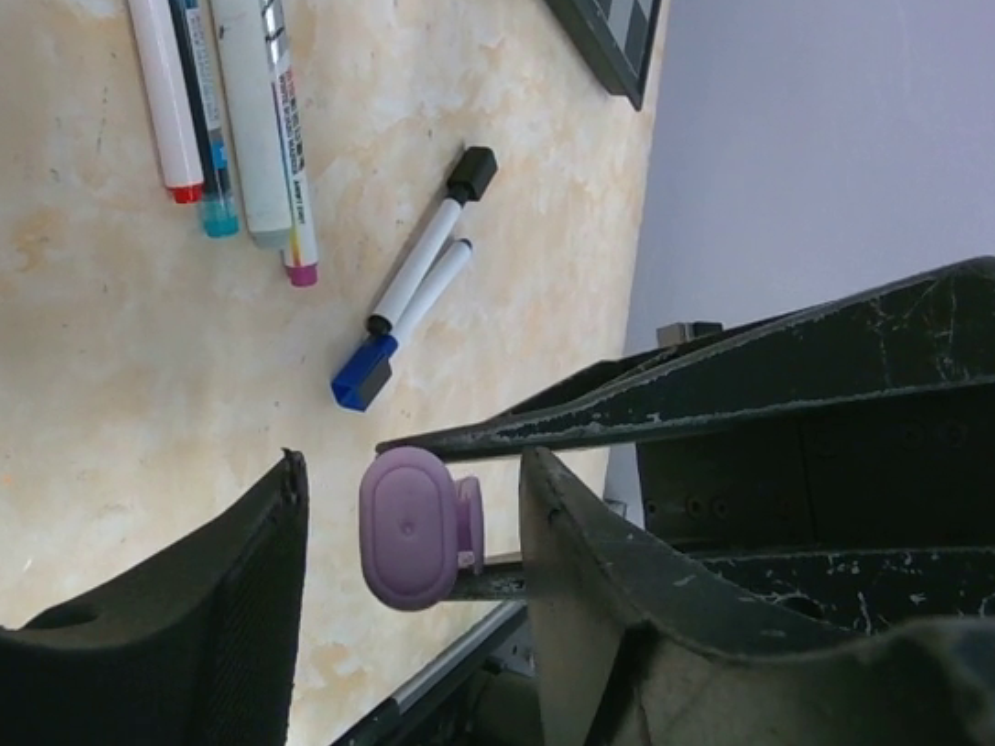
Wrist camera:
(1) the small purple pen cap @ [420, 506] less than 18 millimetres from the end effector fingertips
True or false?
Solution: false
